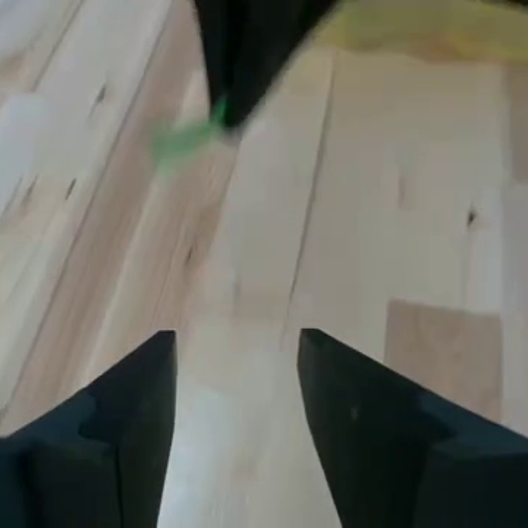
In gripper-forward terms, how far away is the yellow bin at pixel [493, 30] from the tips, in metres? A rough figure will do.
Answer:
0.20m
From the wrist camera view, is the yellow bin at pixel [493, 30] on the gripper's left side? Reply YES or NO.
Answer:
NO
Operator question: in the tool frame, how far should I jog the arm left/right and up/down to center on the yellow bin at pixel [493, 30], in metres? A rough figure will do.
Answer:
right by 0.16m, then up by 0.09m
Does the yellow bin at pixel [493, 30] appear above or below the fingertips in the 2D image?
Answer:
above
